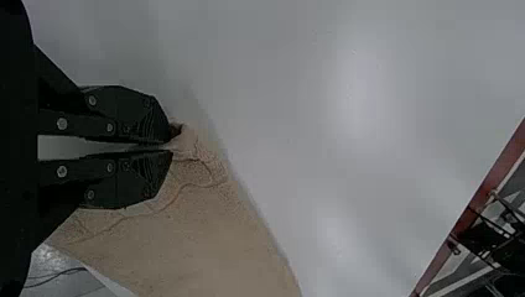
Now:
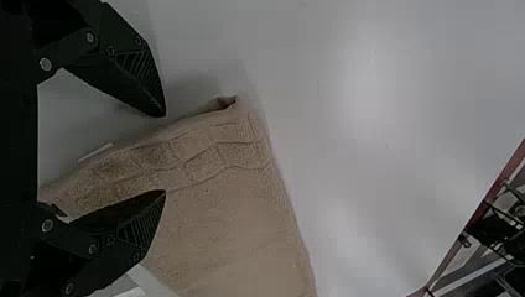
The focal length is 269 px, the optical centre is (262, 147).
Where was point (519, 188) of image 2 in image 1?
[507, 198]
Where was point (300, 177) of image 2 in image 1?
[278, 216]
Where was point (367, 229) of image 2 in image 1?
[344, 254]
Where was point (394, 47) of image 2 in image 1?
[358, 111]
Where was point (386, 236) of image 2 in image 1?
[364, 259]
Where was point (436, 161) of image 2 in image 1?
[406, 195]
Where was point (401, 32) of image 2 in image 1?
[364, 100]
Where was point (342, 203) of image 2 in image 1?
[319, 234]
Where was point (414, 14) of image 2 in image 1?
[374, 86]
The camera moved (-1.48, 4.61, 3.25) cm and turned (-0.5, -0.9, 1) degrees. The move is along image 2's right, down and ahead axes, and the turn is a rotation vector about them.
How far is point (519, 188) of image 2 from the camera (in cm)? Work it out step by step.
In image 1: (507, 198)
Lens distortion: small
Without the rotation = (507, 198) rotated by (0.5, 0.9, -1) degrees = (515, 192)
Parallax in x = 515 - 519 = -4 px, too small to triangulate
Depth by eye ≈ 312.9 cm
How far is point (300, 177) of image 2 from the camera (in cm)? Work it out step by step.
In image 1: (278, 216)
Lens distortion: small
Without the rotation = (278, 216) rotated by (0.5, 0.9, -1) degrees = (283, 213)
Parallax in y = 213 - 177 = 36 px
Pixels from centre = 213 - 147 = 66 px
Depth = (focal length × move down - pixels from centre × move ahead) / parallax = (269 × 4.61 - 66 × 3.25) / 36 = (1240.09 - 214.5) / 36 = 1025.59 / 36 = 28.5 cm
